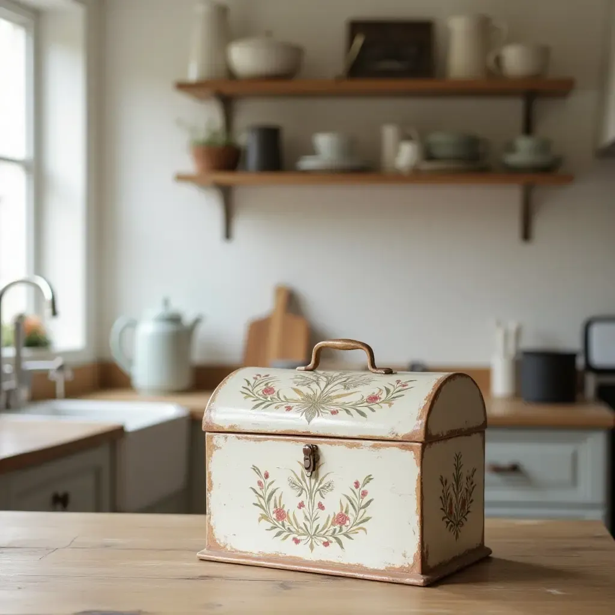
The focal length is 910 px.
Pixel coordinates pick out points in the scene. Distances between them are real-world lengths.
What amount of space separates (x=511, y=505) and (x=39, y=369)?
155cm

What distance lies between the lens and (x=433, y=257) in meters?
3.36

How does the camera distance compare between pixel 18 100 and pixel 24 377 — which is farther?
pixel 18 100

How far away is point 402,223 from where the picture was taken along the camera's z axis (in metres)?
3.37

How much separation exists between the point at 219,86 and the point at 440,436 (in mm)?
2401

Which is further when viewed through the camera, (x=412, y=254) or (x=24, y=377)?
(x=412, y=254)

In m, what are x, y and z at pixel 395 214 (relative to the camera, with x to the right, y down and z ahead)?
(0.33, -0.35, 3.37)

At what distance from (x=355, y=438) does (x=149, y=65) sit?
110 inches

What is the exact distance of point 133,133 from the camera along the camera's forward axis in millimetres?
3492

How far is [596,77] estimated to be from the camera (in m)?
3.29

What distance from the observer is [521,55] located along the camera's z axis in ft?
10.1

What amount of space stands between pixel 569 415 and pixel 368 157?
1.21 metres

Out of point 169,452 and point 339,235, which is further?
point 339,235

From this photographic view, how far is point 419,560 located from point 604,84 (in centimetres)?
268

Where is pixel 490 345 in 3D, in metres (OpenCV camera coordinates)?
(0.67, 0.14, 3.33)

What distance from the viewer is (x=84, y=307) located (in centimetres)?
341

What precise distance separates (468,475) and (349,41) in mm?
2507

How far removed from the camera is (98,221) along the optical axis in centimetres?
351

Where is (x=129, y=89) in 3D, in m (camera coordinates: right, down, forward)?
(-0.68, -0.84, 3.50)

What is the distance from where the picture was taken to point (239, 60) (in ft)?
10.3

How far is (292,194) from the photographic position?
3.41 metres
